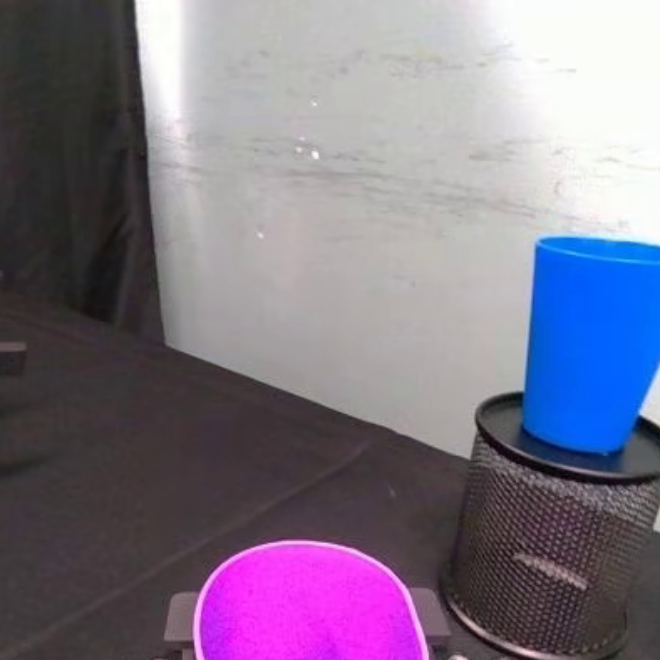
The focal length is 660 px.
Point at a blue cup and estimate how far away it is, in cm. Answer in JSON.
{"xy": [610, 297], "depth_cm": 24.4}
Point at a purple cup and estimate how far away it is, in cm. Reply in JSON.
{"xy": [312, 654], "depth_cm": 16.6}
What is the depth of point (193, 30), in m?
0.911
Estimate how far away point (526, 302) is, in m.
0.705
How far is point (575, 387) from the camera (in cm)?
26.6
